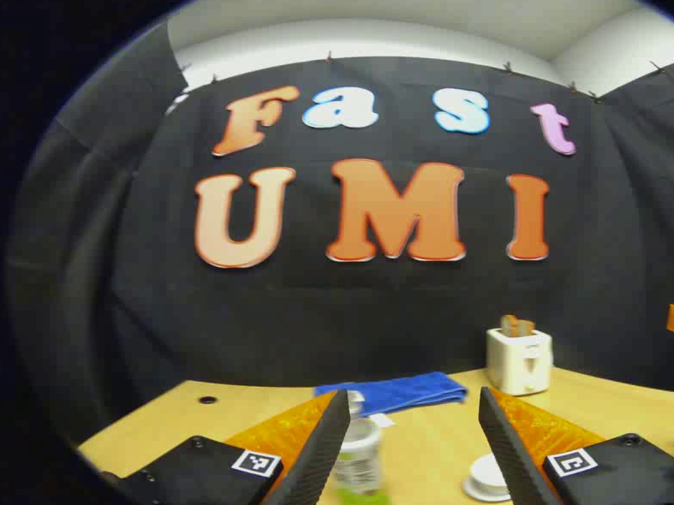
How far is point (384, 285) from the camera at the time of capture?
0.639m

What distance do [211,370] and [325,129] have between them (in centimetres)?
83.5

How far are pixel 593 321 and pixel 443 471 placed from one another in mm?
724

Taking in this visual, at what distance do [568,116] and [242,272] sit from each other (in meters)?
1.220

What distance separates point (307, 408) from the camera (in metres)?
0.117

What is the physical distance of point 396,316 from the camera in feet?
2.059

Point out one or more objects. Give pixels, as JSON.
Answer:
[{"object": "white lidded teacup", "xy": [487, 478]}]

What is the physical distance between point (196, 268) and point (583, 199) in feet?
3.930

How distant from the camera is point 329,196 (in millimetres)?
681

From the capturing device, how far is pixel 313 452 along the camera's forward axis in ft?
0.262

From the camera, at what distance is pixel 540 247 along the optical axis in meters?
0.593

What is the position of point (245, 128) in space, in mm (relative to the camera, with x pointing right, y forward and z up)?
(-315, 744, 434)

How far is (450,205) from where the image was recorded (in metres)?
0.640

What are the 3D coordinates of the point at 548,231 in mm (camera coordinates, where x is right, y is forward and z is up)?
(584, 593, 81)

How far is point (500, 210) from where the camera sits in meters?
0.620
